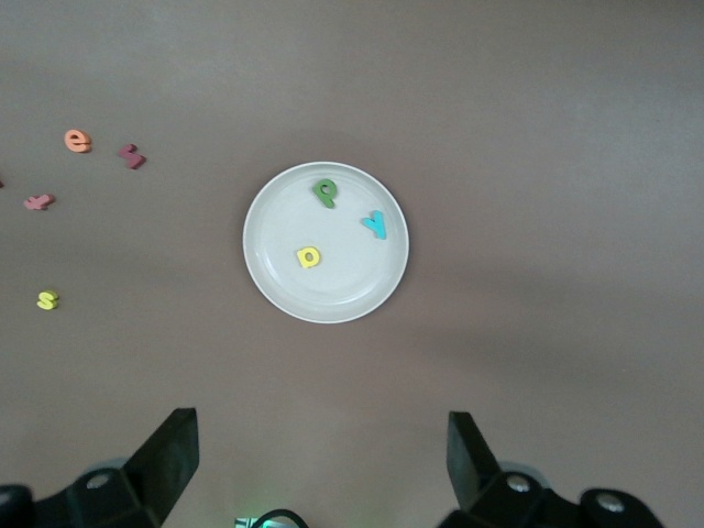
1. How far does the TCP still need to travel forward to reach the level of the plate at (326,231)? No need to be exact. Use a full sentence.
Counting only the direction the gripper points, the plate at (326,231) is ahead of the jaw tips by 37 centimeters.
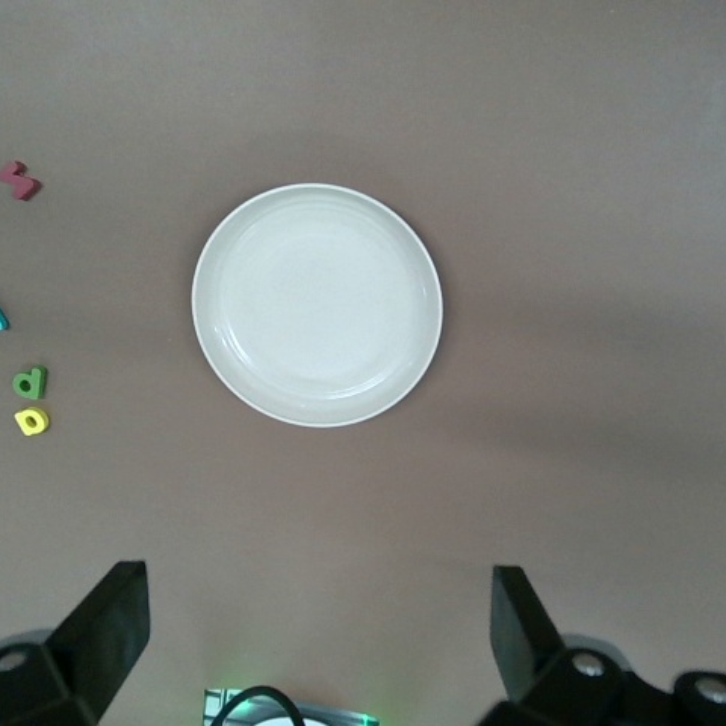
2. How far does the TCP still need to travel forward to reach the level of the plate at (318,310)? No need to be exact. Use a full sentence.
Counting only the direction the gripper points, the plate at (318,310) is ahead of the jaw tips by 33 centimeters.
